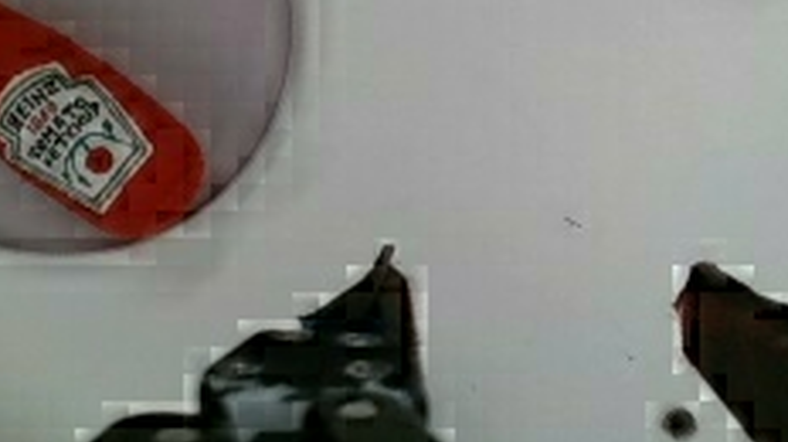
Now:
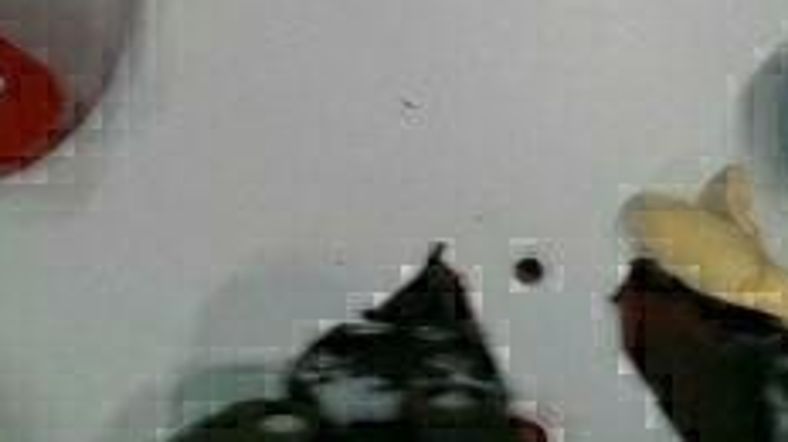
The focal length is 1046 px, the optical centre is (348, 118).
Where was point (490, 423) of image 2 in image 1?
on the gripper
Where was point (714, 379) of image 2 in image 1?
on the gripper
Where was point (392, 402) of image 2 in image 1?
on the gripper
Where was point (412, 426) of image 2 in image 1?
on the gripper
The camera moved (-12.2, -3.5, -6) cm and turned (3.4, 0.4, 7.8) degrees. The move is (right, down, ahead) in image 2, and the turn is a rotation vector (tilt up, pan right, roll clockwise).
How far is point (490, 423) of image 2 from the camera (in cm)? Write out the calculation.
Match in image 1: it moves with the camera, so can't triangulate
Estimated depth ≈ 10.7 cm
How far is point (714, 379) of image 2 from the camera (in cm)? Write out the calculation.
Match in image 1: it moves with the camera, so can't triangulate
Estimated depth ≈ 13.0 cm
